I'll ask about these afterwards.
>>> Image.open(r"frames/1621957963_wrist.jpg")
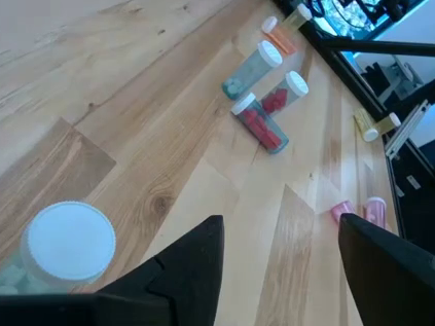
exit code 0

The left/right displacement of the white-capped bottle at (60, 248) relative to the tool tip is 2.6 inches left.
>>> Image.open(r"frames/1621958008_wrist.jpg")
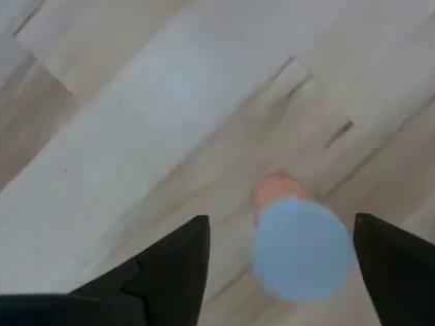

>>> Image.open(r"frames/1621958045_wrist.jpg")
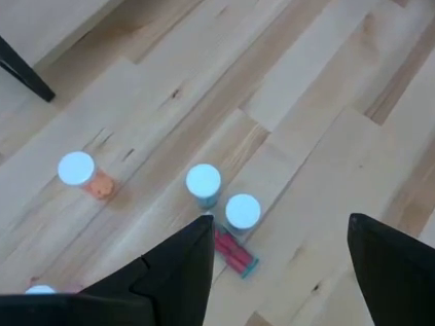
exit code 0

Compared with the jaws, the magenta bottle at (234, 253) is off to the left.
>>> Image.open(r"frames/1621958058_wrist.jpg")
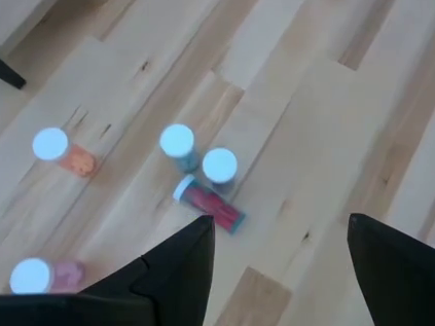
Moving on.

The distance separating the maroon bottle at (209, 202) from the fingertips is 7.6 inches.
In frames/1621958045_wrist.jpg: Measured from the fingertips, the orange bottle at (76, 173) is 7.8 inches away.
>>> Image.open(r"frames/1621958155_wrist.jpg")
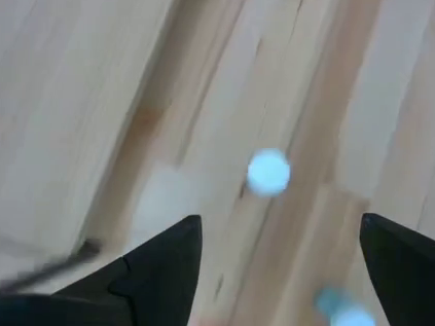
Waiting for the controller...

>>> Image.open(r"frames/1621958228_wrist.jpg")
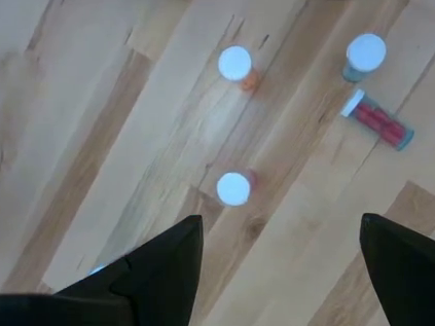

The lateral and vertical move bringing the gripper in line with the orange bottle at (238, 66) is 0.8 inches left and 1.7 inches up.
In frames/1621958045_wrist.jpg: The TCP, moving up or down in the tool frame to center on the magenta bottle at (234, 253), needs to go 4.4 inches down.
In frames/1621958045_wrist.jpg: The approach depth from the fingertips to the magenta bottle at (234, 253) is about 6.0 inches.
